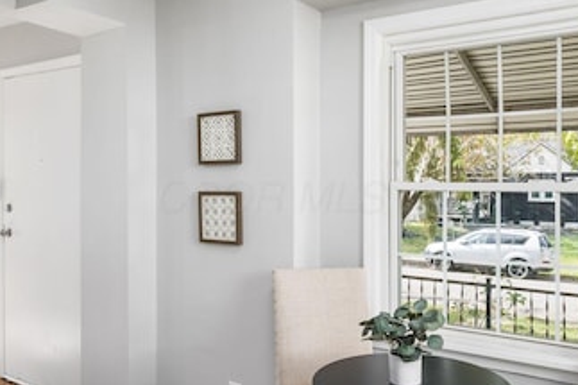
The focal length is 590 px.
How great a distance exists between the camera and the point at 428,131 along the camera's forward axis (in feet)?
8.99

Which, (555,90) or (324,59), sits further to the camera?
(324,59)

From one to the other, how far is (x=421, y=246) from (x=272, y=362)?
2.95 ft

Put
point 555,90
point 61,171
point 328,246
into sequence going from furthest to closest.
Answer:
point 61,171 → point 328,246 → point 555,90

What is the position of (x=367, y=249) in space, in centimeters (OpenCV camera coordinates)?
(37, 27, 278)

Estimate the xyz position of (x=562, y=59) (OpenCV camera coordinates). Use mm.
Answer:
(1095, -530, 2416)

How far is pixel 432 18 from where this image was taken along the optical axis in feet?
8.55

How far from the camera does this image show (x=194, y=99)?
3087mm

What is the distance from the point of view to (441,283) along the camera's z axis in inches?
107

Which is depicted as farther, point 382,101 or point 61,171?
point 61,171

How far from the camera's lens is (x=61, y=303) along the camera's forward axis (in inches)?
149

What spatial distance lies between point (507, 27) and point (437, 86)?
0.38 meters

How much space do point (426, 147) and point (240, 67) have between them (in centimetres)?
98

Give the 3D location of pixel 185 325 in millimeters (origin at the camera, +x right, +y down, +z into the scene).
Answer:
(-556, 707, 3147)

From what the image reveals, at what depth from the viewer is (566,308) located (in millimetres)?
2420

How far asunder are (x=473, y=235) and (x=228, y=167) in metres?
1.21

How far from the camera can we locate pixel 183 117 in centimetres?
313

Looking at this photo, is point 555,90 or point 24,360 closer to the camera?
point 555,90

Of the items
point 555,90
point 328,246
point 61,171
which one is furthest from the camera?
point 61,171

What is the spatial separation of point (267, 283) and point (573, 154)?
145 centimetres

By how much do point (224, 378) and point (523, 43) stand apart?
209 centimetres

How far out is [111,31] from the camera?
10.2ft

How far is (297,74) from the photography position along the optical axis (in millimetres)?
2769
